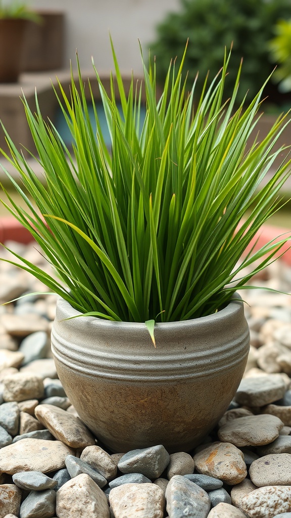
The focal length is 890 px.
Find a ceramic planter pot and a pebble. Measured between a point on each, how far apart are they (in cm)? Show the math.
Ceramic planter pot: at (151, 375), depth: about 105.9 cm
Pebble: at (251, 430), depth: about 115.8 cm
Offset in the image plane: about 15.5 cm
Depth offset = 115.8 - 105.9 = 9.9 cm
Total distance = sqrt(offset in the image plane^2 + depth offset^2) = sqrt(15.5^2 + 9.9^2) = 18.4 cm
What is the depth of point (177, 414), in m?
1.087
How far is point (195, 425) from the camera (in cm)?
111.5
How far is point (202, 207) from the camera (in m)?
1.102
